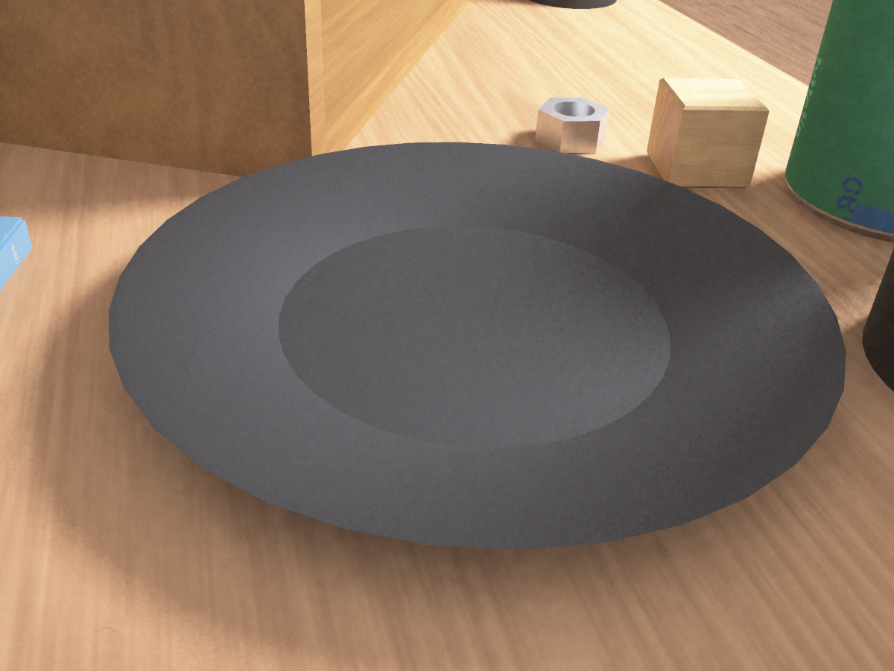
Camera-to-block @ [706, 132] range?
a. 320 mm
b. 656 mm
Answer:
a
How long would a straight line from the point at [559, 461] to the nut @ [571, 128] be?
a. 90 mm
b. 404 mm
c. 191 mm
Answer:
c
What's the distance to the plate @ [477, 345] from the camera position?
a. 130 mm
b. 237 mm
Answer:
b
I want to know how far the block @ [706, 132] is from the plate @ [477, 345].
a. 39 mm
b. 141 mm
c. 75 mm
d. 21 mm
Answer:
b
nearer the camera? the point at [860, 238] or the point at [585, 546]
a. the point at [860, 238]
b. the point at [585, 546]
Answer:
b
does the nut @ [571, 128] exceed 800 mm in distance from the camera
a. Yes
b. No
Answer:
b
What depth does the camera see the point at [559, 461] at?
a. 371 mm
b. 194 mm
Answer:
b
